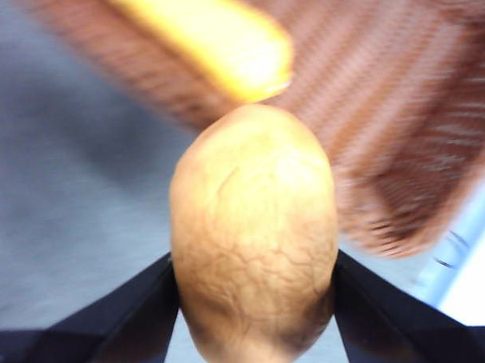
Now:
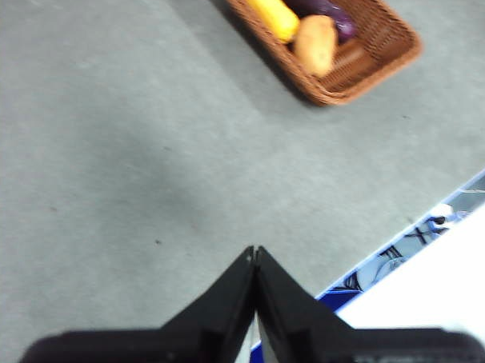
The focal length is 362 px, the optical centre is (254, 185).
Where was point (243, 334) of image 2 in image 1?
on the gripper
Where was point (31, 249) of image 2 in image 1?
out of view
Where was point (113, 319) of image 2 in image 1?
out of view
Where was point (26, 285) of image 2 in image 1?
out of view
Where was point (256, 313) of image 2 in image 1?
on the gripper
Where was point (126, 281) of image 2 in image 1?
out of view
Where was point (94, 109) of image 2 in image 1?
out of view
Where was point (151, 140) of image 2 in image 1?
out of view
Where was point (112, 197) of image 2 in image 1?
out of view
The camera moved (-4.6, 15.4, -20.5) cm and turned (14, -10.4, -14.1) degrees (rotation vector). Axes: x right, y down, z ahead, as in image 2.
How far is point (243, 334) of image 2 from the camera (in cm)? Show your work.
Same point in image 1: it moves with the camera, so can't triangulate
Depth by eye ≈ 10.1 cm
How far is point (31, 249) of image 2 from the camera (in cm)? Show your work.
Same point in image 1: out of view, so can't triangulate
Depth by eye ≈ 39.6 cm
